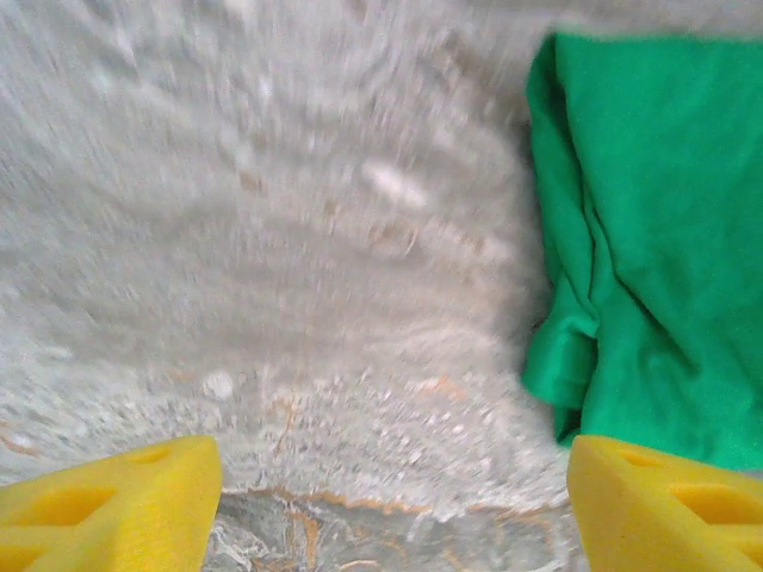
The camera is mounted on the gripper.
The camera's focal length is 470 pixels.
Relative to the gripper, how far over to the left or right is the green cloth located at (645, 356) in cm? right: 10.7cm
